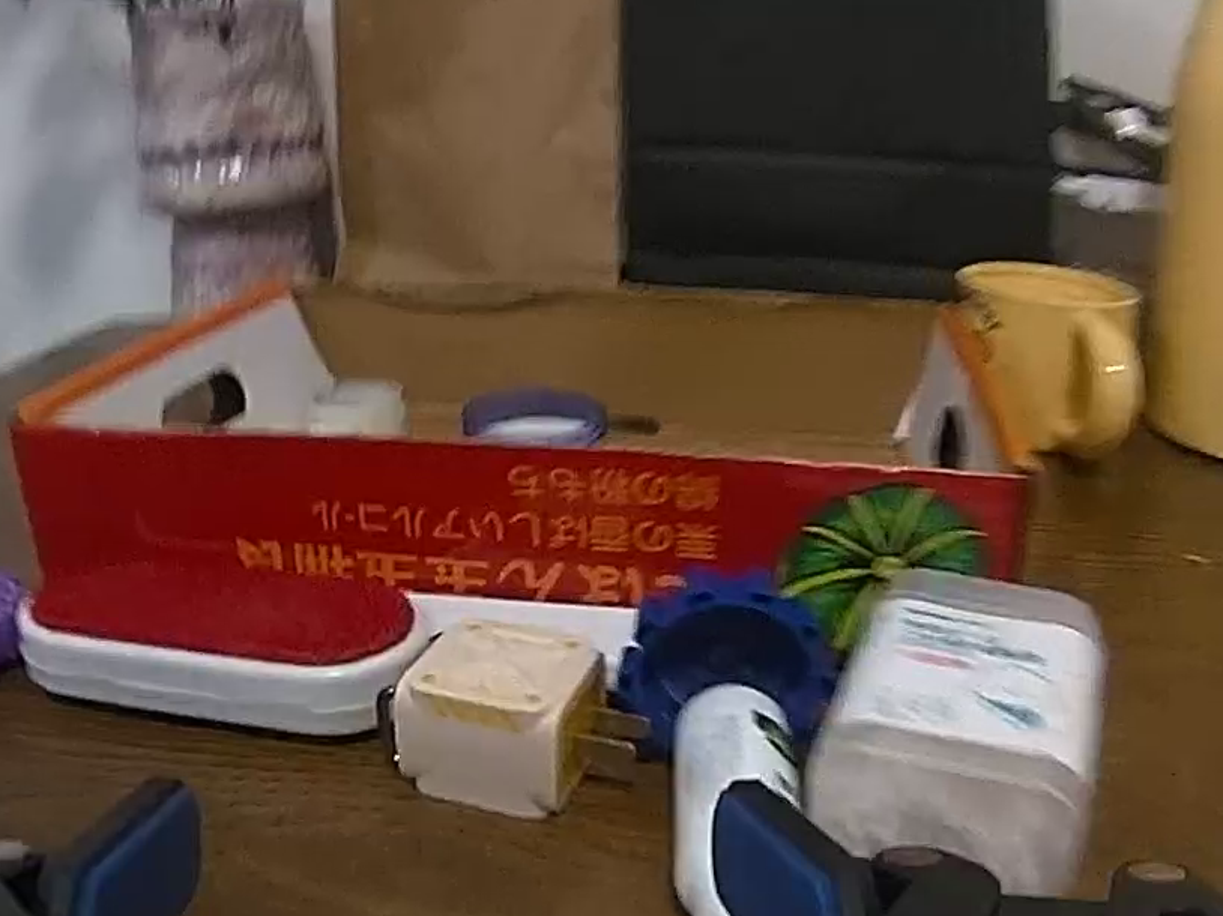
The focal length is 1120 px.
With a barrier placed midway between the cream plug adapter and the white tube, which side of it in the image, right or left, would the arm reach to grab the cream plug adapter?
left
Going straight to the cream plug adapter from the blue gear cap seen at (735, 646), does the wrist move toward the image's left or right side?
left
